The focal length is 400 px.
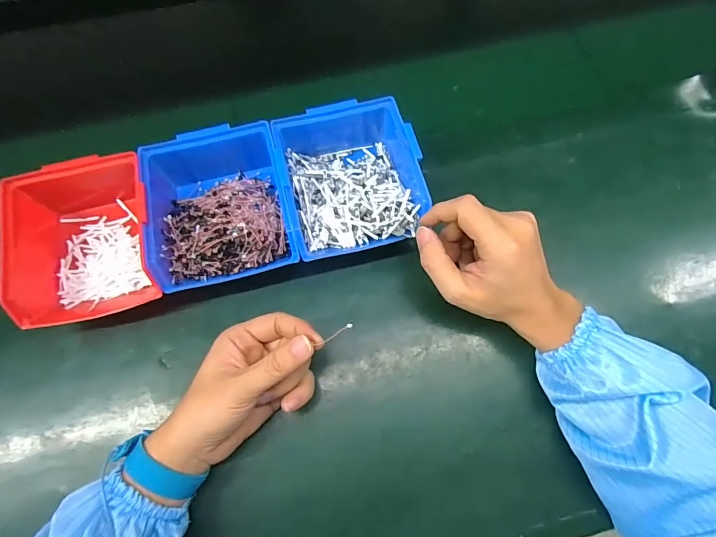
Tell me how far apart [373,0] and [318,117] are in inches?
34.71

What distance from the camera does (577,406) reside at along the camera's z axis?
1.045 feet

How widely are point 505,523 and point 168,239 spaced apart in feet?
1.215

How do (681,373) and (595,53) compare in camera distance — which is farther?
(595,53)

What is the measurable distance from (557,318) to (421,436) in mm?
150

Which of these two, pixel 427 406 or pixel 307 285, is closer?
pixel 427 406

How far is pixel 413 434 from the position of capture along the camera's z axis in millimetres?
342

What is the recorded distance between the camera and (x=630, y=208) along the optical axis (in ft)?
1.334

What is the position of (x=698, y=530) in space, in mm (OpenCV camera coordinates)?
(234, 180, 273)

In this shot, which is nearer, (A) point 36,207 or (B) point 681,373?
(B) point 681,373

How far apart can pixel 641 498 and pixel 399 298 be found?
0.234 metres

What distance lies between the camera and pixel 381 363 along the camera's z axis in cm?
36.1

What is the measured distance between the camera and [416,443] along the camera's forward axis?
33.9cm

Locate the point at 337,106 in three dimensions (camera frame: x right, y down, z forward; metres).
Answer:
(-0.020, -0.153, 0.374)

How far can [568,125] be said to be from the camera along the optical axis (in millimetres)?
444

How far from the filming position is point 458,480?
0.328m

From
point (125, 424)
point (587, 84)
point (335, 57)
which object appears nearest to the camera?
point (125, 424)

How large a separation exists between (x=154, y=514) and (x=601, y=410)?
341mm

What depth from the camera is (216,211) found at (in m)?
0.366

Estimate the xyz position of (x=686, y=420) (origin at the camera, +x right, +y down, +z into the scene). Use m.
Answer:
(0.237, 0.110, 0.286)

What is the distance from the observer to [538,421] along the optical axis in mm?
343

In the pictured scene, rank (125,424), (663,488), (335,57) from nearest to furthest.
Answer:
(663,488) → (125,424) → (335,57)

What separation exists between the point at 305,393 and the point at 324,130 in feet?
0.872
